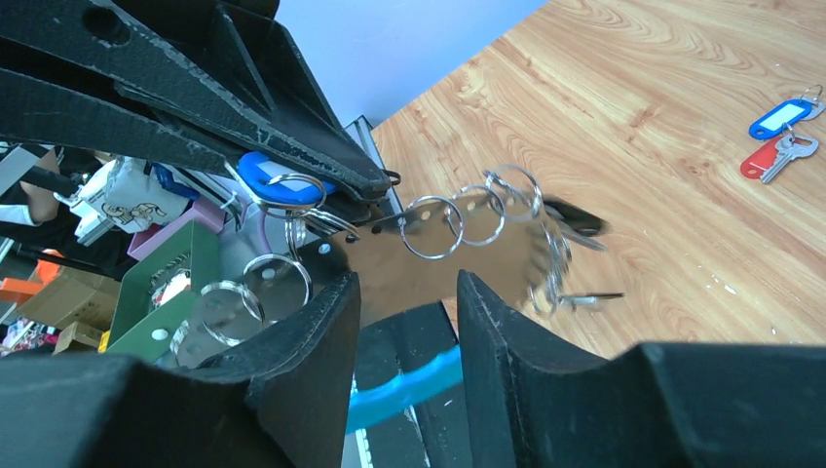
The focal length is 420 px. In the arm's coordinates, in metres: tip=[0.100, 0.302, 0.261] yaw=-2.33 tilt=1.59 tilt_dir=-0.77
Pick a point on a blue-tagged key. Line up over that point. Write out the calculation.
Blue-tagged key: pixel (290, 192)
Spot straight below the gripper: (392, 282)
Offset right in the picture: about 0.003 m
Offset up in the picture: about -0.004 m
Picture right, in the arm's axes = (cos(yaw), sin(yaw)) = (cos(-2.33), sin(-2.33)) = (-0.688, -0.725)
Picture up, in the arm's axes = (-sin(yaw), cos(yaw)) = (0.725, -0.688)
Move = offset right * picture right + offset up * picture up = 0.003 * (-0.688, -0.725) + (-0.004) * (0.725, -0.688) = (-0.005, 0.001) m
Target = tip + move = (0.100, 0.302) + (-0.005, 0.001) = (0.095, 0.303) m
Distance to move = sqrt((-0.005)^2 + 0.001^2) = 0.005 m
Lined up to begin with (within 0.02 m)? 0.005 < 0.02, so yes
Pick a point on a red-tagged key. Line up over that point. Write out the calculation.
Red-tagged key: pixel (758, 161)
Spot straight below the gripper: (392, 282)
Offset right in the picture: about 0.210 m
Offset up in the picture: about 0.191 m
Picture right, in the arm's axes = (cos(yaw), sin(yaw)) = (cos(-2.33), sin(-2.33)) = (-0.688, -0.725)
Picture up, in the arm's axes = (-sin(yaw), cos(yaw)) = (0.725, -0.688)
Move = offset right * picture right + offset up * picture up = 0.210 * (-0.688, -0.725) + 0.191 * (0.725, -0.688) = (-0.006, -0.284) m
Target = tip + move = (0.100, 0.302) + (-0.006, -0.284) = (0.094, 0.018) m
Distance to move = sqrt((-0.006)^2 + (-0.284)^2) = 0.284 m
Lined up to begin with (within 0.02 m)? 0.284 >= 0.02, so no
